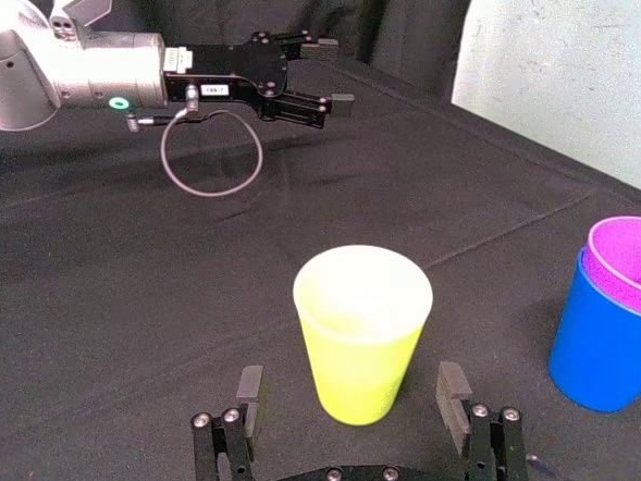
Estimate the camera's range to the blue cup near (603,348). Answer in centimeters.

It's roughly 20.6 cm from the lens.

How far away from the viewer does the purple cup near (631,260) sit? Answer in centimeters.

About 23.0 cm from the camera.

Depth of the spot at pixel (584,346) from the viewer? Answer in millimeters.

Around 216 mm.

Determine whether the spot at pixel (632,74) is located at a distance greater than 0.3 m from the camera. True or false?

True

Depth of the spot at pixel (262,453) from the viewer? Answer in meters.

The depth is 0.220 m.

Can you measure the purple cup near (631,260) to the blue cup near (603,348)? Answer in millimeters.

Somewhere around 57 mm.

